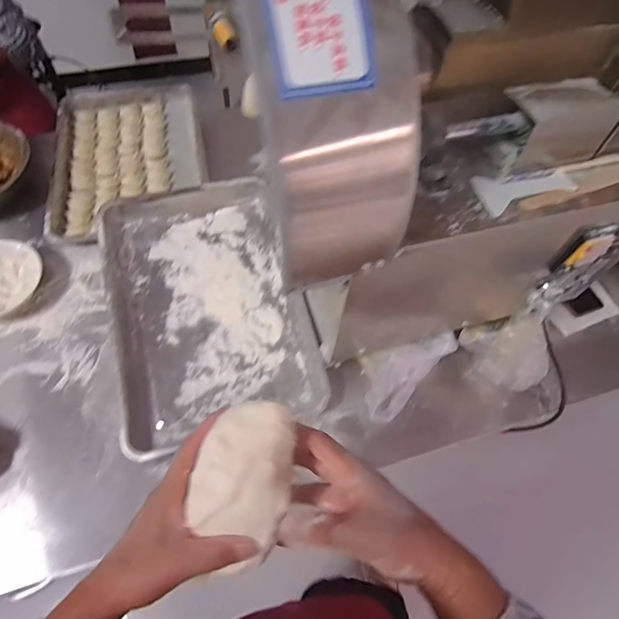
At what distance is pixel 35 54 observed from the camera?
3.869ft

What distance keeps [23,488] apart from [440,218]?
748 millimetres

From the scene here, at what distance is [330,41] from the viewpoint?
317 millimetres

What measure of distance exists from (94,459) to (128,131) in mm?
826

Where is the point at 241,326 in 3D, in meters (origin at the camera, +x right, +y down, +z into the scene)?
(-0.130, 0.032, 0.790)

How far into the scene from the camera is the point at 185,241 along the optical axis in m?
0.851

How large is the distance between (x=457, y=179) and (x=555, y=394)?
0.506 m

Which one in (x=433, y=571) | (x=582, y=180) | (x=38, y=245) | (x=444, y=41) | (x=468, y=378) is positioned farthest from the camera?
(x=38, y=245)

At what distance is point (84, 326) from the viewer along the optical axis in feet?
2.628

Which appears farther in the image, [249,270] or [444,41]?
[249,270]

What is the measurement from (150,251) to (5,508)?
49.5 cm

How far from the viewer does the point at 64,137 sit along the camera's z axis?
103.1 cm

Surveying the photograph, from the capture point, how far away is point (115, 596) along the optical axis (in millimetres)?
287

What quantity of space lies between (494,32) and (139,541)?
557 mm

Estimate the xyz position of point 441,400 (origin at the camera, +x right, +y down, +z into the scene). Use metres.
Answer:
(0.249, 0.172, 0.779)

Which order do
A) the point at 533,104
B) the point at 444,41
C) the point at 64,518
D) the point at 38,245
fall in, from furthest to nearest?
the point at 38,245 > the point at 64,518 > the point at 533,104 > the point at 444,41

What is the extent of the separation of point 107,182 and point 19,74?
55.2 cm

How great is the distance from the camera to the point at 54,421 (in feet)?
2.336

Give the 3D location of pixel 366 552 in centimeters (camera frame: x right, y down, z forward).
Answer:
(3.6, 15.5, 26.3)

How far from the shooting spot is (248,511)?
0.294 m

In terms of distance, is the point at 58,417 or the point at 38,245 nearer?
the point at 58,417

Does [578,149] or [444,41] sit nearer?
[444,41]

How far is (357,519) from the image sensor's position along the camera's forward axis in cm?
27.2
